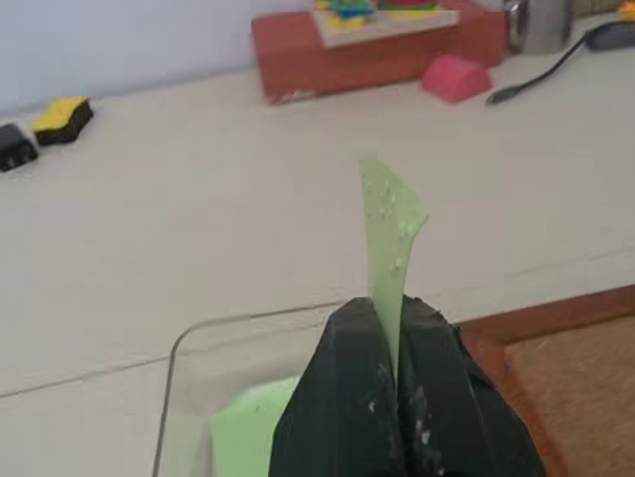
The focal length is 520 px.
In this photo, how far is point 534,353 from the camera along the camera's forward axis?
0.808 ft

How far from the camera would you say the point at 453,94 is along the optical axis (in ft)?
1.608

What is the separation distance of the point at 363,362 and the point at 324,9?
1.748ft

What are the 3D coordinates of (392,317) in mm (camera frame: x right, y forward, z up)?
(12, 78, -12)

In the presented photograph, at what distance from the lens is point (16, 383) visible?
0.933 feet

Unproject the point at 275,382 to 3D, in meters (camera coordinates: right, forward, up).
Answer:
(-0.020, 0.246, -0.070)

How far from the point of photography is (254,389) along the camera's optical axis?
9.70 inches

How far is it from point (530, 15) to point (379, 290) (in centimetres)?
55.2

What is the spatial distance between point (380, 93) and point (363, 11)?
0.078 meters

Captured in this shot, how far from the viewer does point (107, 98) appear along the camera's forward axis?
0.622 meters

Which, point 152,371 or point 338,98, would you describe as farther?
point 338,98

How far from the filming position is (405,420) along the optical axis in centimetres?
6.3

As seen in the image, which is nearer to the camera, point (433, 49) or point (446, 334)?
point (446, 334)

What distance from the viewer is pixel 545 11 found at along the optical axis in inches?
20.87

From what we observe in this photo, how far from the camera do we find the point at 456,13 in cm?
50.0

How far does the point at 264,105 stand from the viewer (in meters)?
0.548

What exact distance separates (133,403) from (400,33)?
410 mm

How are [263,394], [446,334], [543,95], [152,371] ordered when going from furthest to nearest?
[543,95]
[152,371]
[263,394]
[446,334]

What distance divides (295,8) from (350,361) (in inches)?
23.13

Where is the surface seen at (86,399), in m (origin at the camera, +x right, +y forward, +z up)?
(-0.120, 0.267, -0.084)

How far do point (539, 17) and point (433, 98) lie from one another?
0.150 metres

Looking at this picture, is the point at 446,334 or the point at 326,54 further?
the point at 326,54

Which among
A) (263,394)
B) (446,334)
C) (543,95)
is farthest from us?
(543,95)
